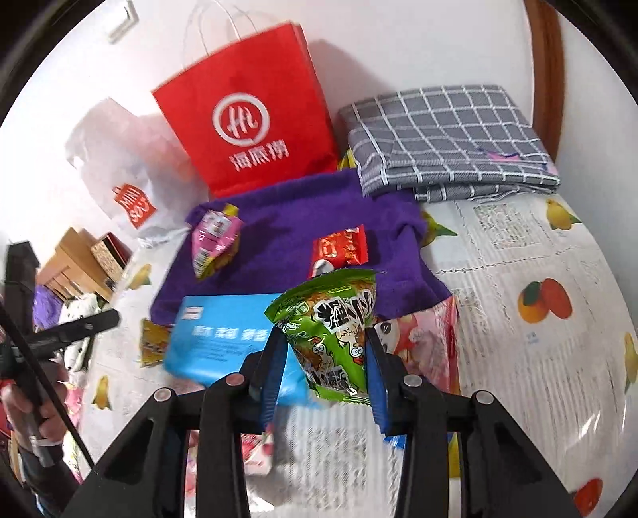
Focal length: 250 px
Q: How far from the camera would you say the green snack bag at (331, 327) is? (in millimeters) Number only.
A: 107
Q: The folded grey checked cloth at (451, 140): less than 680 mm from camera? Answer yes or no.
A: Yes
Q: Compared to the spot at pixel (211, 344), how much farther from the lens is the spot at pixel (172, 148)? (in millimeters) Number only.
A: 160
Q: The spot at pixel (172, 148) is how far from the folded grey checked cloth at (451, 140)? (in millimeters) Number only.
A: 473
Q: Compared to the spot at pixel (185, 315), how much farther from the lens is the spot at pixel (269, 94)? (in millimeters) Number only.
A: 40
Q: Can you tell how far the spot at pixel (337, 296) is from the camera? (in millimeters) Number only.
A: 112
Q: The spot at pixel (296, 108) and the spot at pixel (182, 330): which of them is farther from the lens?
A: spot at pixel (296, 108)
Q: What's the 3D distance the green snack bag at (331, 327) to the spot at pixel (211, 344)? (in millimeters) Number only.
A: 133
